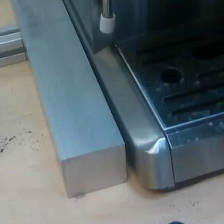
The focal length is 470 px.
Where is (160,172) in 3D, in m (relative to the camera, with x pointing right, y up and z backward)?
(0.036, -0.046, -0.353)

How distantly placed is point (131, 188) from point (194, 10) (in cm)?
17.1

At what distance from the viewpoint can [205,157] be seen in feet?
1.18

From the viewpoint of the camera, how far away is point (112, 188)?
1.260 ft

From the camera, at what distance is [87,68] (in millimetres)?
411

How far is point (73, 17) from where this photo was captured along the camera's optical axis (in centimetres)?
46.9

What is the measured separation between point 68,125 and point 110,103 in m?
0.04

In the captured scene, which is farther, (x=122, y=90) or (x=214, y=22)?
(x=214, y=22)

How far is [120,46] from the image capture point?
0.42 m

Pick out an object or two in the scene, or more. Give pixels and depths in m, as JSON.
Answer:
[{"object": "metal bar", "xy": [56, 64], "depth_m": 0.417}]

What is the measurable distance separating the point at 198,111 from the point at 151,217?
3.54 inches

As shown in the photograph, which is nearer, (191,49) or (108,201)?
(108,201)

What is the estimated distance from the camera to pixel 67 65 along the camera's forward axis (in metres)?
0.42

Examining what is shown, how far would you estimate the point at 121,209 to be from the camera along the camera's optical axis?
0.37 m

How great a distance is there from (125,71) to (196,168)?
10.2cm

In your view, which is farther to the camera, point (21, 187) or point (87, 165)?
point (21, 187)

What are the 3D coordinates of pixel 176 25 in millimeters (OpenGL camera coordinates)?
(59, 80, -434)

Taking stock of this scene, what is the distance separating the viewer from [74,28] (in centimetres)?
45.8
